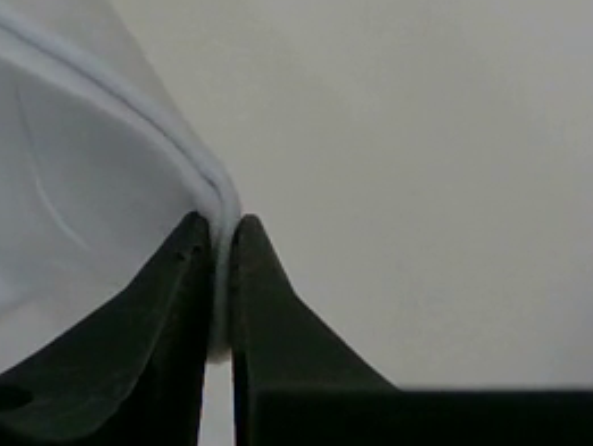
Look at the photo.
Operator: What's the camera's distance to the spot at (23, 281)?
A: 256 mm
B: 142 mm
Robot: A
Operator: What's the camera's distance to the spot at (396, 23)?
A: 268 mm
B: 385 mm
Robot: B
Operator: What's the camera's distance to the spot at (187, 267)?
A: 184 mm
B: 116 mm
Robot: B
Operator: What's the camera's distance to the spot at (528, 326)?
A: 430 mm
B: 104 mm
C: 211 mm
Robot: A
